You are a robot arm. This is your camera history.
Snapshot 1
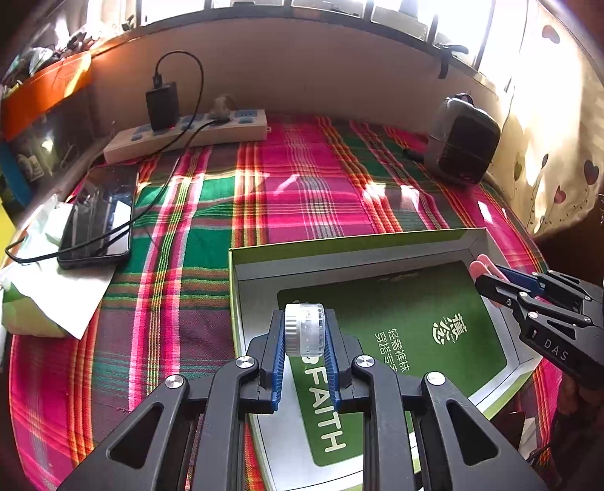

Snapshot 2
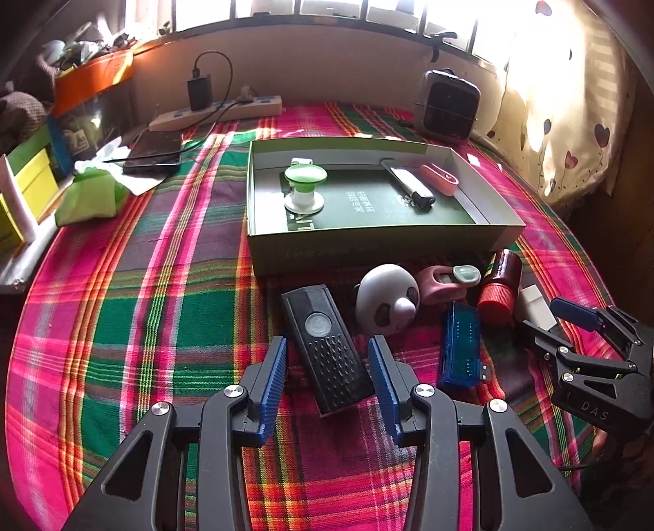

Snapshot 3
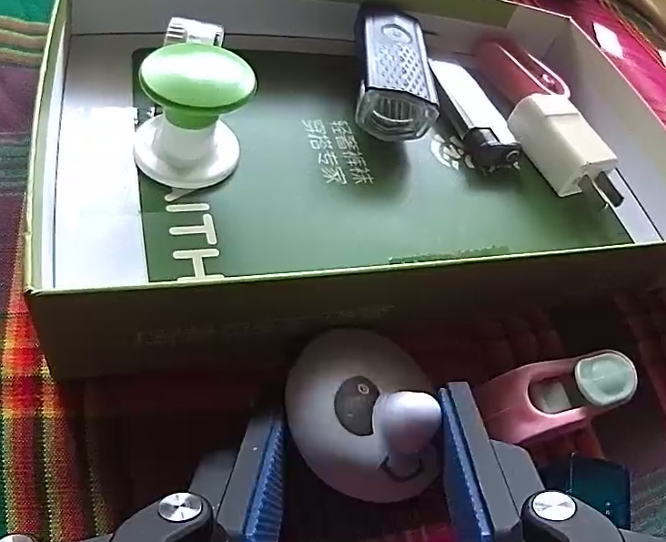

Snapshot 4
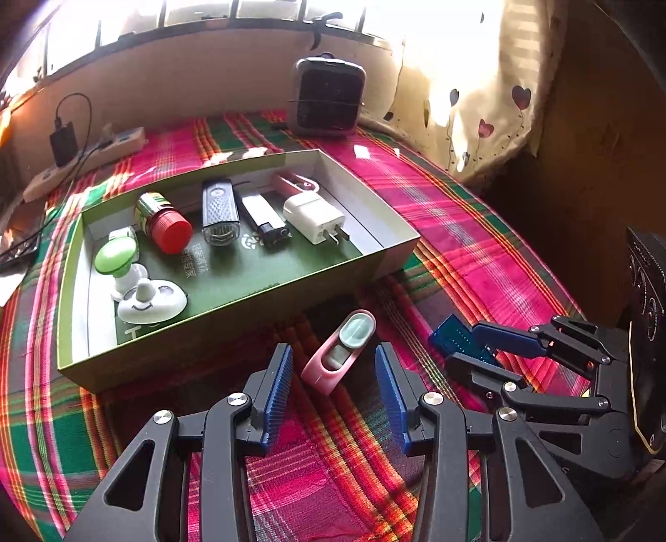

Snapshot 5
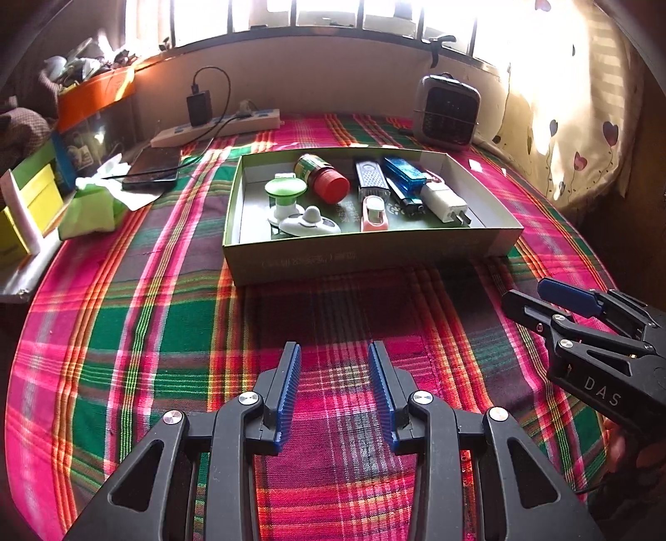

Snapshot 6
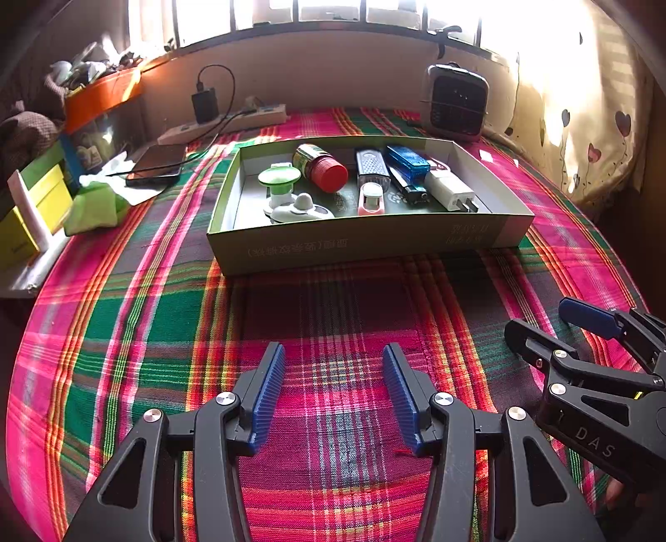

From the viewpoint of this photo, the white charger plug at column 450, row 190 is 19.6 cm away.
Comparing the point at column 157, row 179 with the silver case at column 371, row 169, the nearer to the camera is the silver case at column 371, row 169.
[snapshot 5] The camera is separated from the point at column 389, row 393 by 8.2 cm.
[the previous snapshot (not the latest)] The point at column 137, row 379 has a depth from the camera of 11.7 cm.
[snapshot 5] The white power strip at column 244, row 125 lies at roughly 37.7 cm from the camera.
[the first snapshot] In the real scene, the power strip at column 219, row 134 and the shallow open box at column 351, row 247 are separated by 24.3 cm, point to point.
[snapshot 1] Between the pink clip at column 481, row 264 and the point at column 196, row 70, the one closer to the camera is the pink clip at column 481, row 264.
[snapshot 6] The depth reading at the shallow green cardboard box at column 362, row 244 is 15.6 cm.
